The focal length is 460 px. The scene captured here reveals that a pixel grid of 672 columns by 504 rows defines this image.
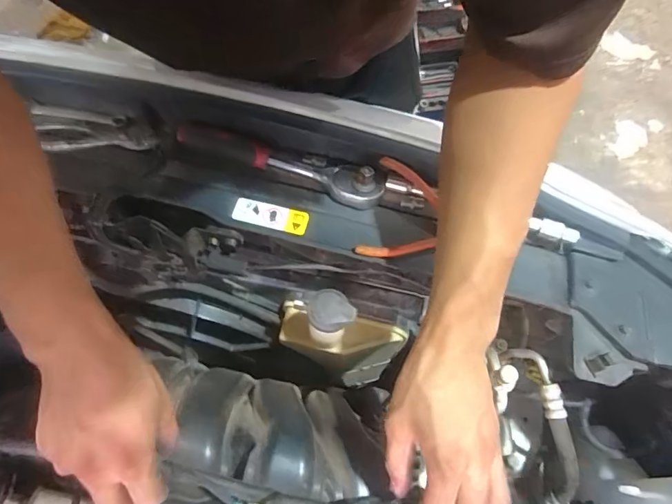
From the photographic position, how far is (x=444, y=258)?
367mm

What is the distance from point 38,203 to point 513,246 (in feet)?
1.14

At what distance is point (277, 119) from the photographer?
0.51 meters

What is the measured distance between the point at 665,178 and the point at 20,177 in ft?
5.92

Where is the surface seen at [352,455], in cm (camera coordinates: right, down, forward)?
(1.6, 19.6, 44.8)

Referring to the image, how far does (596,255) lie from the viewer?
0.49 meters

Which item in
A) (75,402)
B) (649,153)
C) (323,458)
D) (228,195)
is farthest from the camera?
(649,153)

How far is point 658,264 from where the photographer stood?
1.559 ft

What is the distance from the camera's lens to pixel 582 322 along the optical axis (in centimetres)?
46.1

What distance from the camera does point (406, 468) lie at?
364 millimetres

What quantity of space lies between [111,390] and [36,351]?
0.06 m

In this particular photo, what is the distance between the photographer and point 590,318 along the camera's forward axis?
46.0 centimetres

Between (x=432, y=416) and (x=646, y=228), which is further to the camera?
(x=646, y=228)

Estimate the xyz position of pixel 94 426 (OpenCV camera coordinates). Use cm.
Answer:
(-16.5, 11.9, 31.7)

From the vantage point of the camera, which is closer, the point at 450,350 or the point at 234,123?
the point at 450,350

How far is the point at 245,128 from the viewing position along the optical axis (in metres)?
0.51

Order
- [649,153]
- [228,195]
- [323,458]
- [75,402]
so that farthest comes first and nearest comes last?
1. [649,153]
2. [228,195]
3. [323,458]
4. [75,402]

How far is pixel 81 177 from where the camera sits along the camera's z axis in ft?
1.58

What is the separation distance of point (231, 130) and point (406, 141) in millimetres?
193

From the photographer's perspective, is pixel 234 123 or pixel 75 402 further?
pixel 234 123

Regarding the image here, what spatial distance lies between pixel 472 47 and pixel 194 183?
0.30 meters

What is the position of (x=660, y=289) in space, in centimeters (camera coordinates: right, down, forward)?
(32.8, 3.8, 46.8)

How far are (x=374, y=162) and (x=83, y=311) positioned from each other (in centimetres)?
31.2
